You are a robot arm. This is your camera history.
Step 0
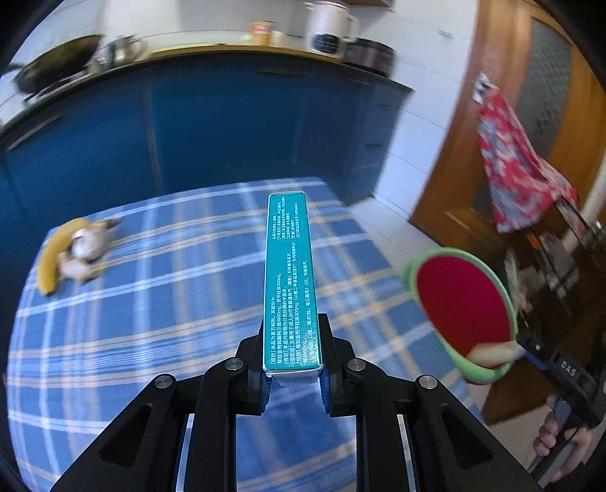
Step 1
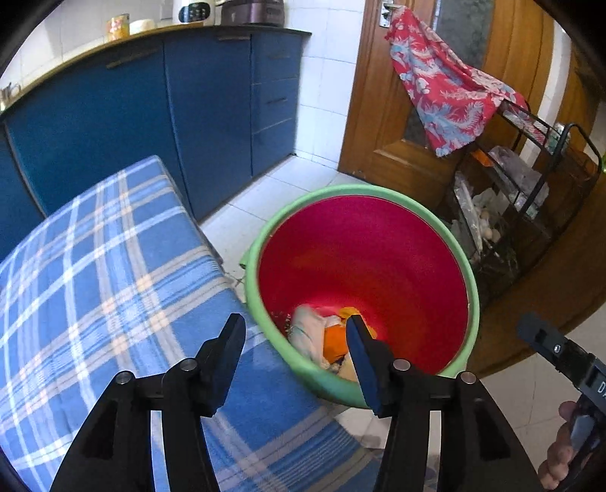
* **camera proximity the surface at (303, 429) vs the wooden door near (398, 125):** surface at (303, 429)
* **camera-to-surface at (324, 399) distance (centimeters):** 13.7
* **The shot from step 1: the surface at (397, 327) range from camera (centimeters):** 36.1
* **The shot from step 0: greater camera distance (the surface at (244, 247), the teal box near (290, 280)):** surface at (244, 247)
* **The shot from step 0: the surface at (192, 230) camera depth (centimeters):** 28.5
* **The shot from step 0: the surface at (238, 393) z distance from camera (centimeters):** 6.8
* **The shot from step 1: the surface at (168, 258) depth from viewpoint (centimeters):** 17.6
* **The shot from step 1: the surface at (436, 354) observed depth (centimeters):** 21.4
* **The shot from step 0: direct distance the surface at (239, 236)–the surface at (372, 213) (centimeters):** 121.7
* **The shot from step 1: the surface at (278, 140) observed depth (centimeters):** 113.6
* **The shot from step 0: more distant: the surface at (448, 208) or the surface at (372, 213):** surface at (372, 213)
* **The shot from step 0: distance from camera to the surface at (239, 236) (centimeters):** 29.0
